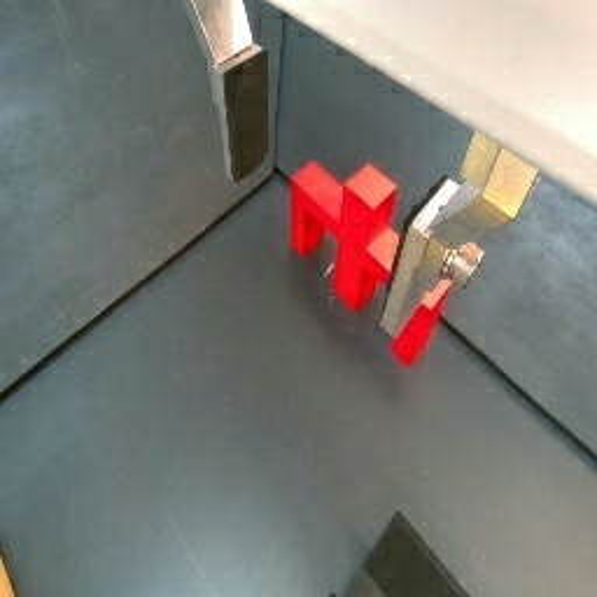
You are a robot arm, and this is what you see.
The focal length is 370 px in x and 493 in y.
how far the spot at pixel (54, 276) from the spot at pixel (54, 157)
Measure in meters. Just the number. 0.078
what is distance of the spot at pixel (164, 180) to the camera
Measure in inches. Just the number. 14.6
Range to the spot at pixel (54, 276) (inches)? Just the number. 12.8
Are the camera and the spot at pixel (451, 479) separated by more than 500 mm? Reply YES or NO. NO
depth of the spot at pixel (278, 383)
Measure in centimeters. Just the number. 32.1
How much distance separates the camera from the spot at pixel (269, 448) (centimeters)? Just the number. 29.4
